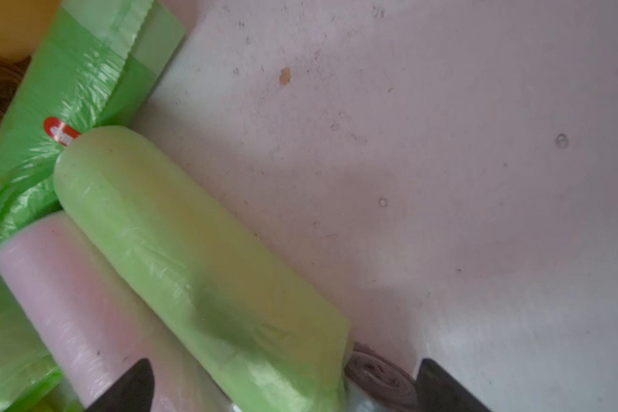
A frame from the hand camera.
Looking at the light green roll near x=254, y=322 and the pink plastic roll near x=98, y=327, the one closer to the robot's fingers is the light green roll.
